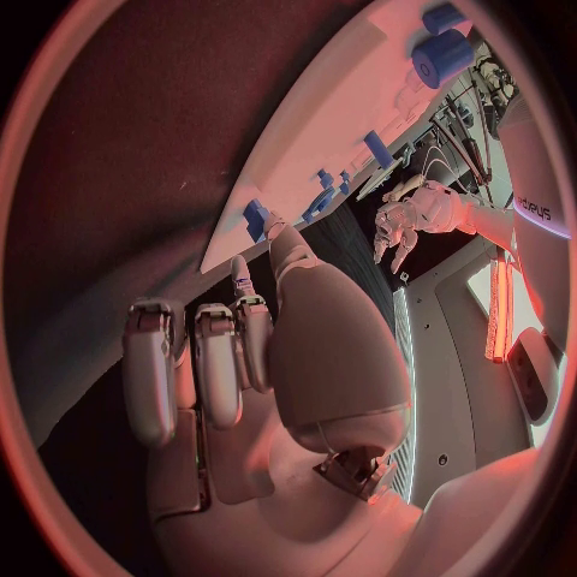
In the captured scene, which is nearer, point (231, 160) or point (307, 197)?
point (231, 160)

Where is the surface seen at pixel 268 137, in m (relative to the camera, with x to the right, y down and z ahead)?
(-0.009, -0.075, 0.084)

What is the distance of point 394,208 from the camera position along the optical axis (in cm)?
35.3

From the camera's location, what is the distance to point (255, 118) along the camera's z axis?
0.235 feet

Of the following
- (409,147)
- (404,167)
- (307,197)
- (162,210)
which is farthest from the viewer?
(404,167)

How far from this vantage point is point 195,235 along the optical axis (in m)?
0.123

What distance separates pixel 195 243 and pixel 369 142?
0.206m

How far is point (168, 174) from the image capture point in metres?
0.062

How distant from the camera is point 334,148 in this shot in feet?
0.429

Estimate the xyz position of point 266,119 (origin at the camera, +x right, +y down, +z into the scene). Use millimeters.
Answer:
(-11, -82, 77)

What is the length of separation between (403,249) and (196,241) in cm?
44.5

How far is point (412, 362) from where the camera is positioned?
1504 mm

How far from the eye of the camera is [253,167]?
3.90 inches

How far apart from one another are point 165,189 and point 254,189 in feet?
0.236

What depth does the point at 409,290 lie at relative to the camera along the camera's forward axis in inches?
100.85

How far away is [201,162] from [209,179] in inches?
0.61

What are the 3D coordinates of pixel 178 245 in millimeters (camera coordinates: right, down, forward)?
(-86, -28, 115)

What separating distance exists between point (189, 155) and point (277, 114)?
5.3 cm

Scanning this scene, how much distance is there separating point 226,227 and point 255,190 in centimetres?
4.4

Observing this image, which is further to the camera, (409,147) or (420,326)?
(420,326)

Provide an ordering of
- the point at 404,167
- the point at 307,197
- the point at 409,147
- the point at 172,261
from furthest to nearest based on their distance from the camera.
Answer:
the point at 404,167, the point at 409,147, the point at 307,197, the point at 172,261

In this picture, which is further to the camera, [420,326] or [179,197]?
[420,326]

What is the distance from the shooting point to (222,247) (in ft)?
0.595
